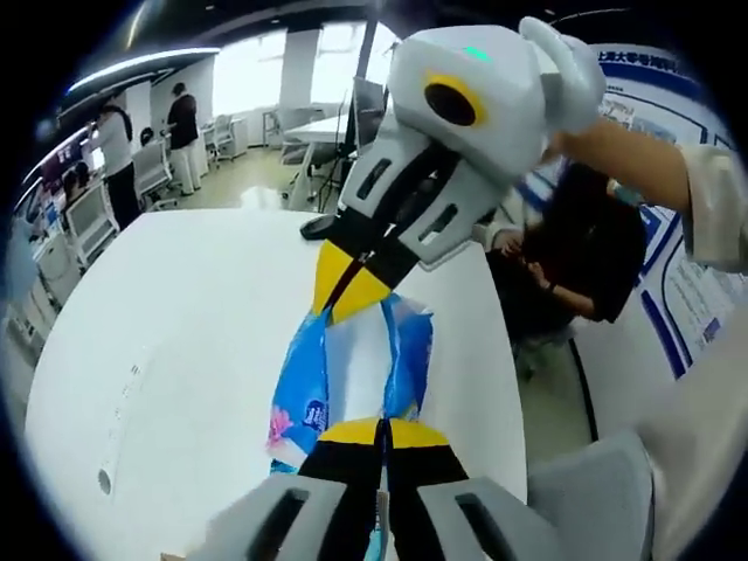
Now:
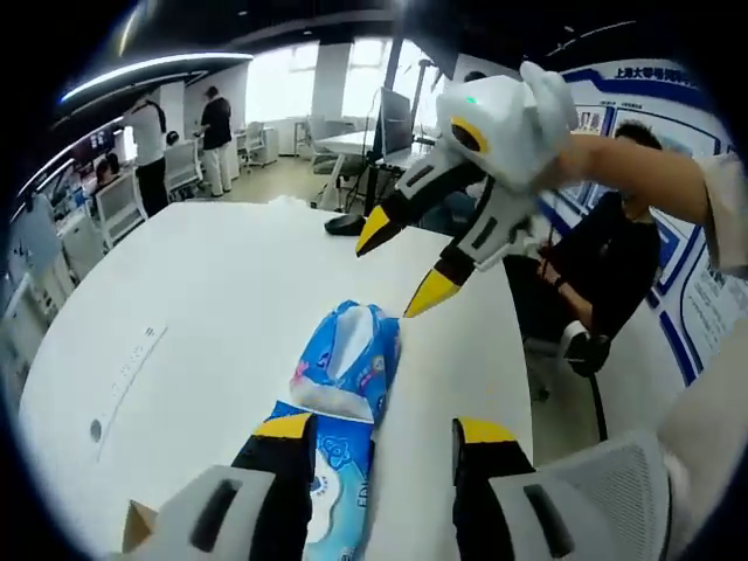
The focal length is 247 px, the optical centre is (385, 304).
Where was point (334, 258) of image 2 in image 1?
[311, 265]
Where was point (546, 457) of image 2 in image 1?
[536, 435]
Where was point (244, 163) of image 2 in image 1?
[213, 157]
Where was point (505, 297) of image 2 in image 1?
[490, 295]
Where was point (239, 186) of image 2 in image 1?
[208, 181]
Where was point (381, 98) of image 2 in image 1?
[353, 88]
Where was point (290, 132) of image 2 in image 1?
[258, 123]
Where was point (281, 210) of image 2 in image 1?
[254, 216]
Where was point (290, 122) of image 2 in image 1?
[258, 112]
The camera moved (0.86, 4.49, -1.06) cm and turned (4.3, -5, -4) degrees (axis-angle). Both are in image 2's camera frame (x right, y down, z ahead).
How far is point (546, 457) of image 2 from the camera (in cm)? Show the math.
Same point in image 1: (536, 435)
Lens distortion: too large to triangulate
Depth ≈ 88.4 cm
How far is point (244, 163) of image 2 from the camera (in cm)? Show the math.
Same point in image 1: (213, 157)
Lens distortion: too large to triangulate
Depth ≈ 298.2 cm
